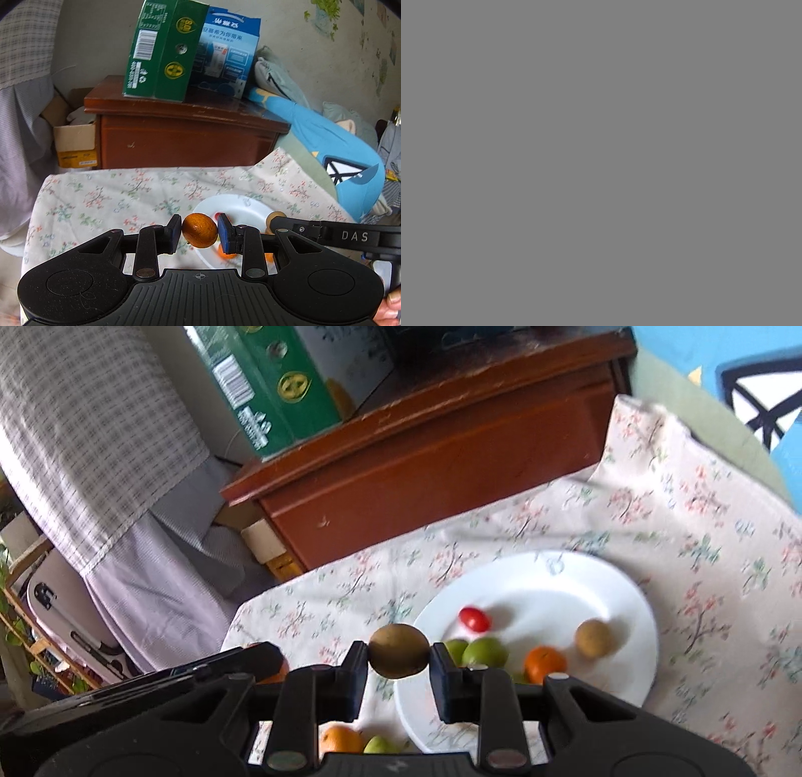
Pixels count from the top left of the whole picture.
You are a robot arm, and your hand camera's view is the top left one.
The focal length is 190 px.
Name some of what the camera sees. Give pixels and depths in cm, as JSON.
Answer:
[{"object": "dark red wooden cabinet", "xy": [181, 140], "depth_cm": 39.0}, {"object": "blue carton", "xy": [225, 55], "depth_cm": 50.3}, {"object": "green carton", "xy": [160, 50], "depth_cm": 25.9}, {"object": "blue fabric", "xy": [332, 140], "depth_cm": 34.4}, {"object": "open cardboard box", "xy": [75, 140], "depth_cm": 40.5}, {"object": "orange fruit", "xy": [199, 230], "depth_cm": 14.4}]

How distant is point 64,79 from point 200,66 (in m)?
0.52

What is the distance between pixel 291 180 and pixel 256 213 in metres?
0.15

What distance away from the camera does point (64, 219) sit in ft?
0.81

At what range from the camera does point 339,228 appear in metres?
0.16

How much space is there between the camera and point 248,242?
0.09 m

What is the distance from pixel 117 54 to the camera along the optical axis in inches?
21.19

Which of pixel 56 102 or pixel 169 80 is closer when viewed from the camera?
pixel 169 80

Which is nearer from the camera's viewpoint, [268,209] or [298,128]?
[268,209]

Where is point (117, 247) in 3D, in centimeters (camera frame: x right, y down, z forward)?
(-4.1, 3.6, 8.0)

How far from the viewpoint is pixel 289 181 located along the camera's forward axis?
448 millimetres

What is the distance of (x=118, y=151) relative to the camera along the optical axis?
1.152 feet

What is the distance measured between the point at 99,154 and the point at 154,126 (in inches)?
5.15

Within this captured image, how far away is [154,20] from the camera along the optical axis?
0.733 feet

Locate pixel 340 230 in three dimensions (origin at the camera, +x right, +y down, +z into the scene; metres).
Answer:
(0.151, 0.062, 0.155)

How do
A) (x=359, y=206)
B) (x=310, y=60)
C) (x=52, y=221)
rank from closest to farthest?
(x=52, y=221) < (x=359, y=206) < (x=310, y=60)

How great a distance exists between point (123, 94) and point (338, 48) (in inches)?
51.92

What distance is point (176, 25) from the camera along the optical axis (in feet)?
0.78
